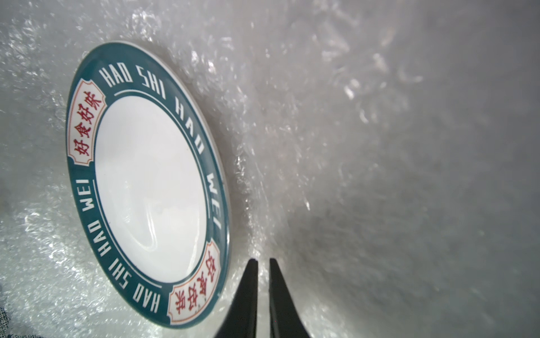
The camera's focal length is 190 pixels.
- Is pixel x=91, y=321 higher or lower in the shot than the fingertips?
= lower
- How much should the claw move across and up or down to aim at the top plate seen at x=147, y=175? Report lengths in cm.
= left 8.9 / up 1.7
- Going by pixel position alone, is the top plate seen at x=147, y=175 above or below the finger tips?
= above
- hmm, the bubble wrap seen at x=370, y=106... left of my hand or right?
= right
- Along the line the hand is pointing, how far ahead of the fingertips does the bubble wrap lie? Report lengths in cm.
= 1.2
